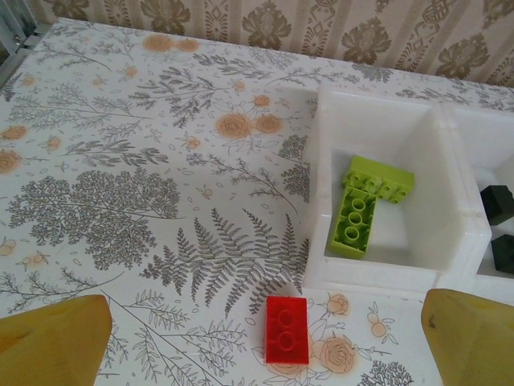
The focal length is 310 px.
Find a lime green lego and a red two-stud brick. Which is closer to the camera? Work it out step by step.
Lime green lego: pixel (389, 182), depth ≈ 30.6 cm
Red two-stud brick: pixel (286, 341), depth ≈ 23.6 cm
Depths: 23.6 < 30.6
Closer to the camera: red two-stud brick
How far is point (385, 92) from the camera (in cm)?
42.3
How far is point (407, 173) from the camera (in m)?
0.311
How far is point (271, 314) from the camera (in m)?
0.245
